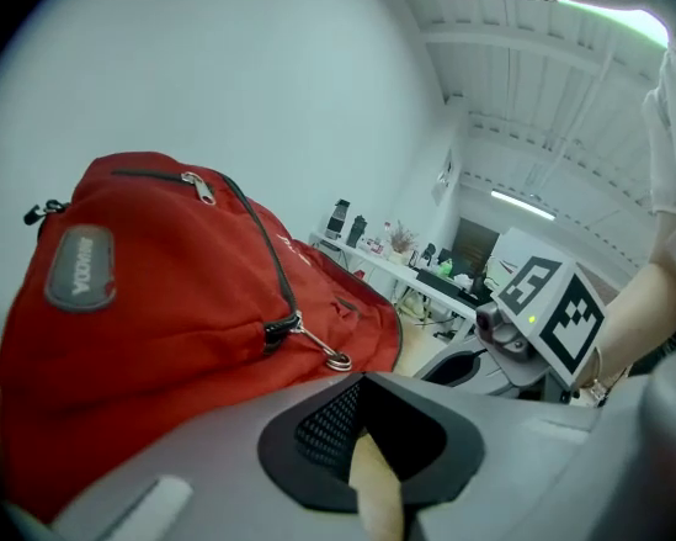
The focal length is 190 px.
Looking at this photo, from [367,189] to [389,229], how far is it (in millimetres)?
484

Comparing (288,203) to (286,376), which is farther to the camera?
(288,203)

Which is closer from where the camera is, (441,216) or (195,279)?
(195,279)

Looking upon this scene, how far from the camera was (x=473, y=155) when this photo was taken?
2445 mm

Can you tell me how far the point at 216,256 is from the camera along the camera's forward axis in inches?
3.45

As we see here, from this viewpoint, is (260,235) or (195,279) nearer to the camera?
(195,279)

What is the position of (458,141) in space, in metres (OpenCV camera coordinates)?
(1.389, -1.580, 1.726)

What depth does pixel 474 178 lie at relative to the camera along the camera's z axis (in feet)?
9.94

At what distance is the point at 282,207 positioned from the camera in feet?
3.12

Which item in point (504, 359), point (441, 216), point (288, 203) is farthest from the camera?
point (441, 216)

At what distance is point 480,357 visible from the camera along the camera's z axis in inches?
4.95

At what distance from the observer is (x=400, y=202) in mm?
1838

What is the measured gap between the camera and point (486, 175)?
276.1cm

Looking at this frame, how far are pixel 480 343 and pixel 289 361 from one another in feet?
0.56

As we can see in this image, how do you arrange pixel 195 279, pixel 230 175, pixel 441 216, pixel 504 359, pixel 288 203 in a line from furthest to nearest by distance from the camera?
pixel 441 216, pixel 288 203, pixel 230 175, pixel 504 359, pixel 195 279

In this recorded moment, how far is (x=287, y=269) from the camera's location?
173 millimetres

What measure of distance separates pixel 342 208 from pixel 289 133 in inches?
19.15

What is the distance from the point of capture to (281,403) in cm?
6.8

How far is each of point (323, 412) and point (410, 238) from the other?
1.28 meters

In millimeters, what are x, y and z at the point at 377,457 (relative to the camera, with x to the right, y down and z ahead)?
(28, 149, 105)

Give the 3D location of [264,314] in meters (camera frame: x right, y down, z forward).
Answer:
(-0.040, 0.023, 0.095)

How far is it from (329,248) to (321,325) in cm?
95.4

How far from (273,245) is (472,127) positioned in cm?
322.3
